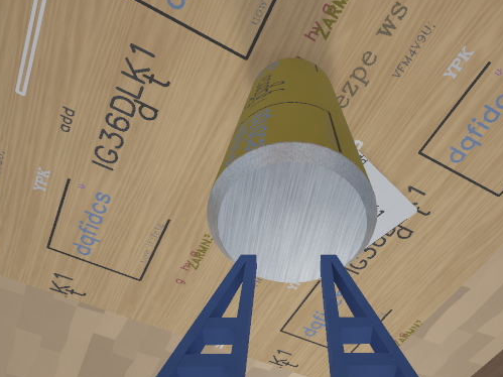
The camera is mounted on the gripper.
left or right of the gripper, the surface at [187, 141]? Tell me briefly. Looks like left.
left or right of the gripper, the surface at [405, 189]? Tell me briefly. Looks like right.
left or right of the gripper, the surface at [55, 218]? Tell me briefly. Looks like left.
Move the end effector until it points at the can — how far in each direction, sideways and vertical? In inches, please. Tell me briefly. Correction is 0.0 inches to the right and 0.6 inches up.
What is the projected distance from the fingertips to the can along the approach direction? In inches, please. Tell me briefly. About 0.6 inches, forward only.
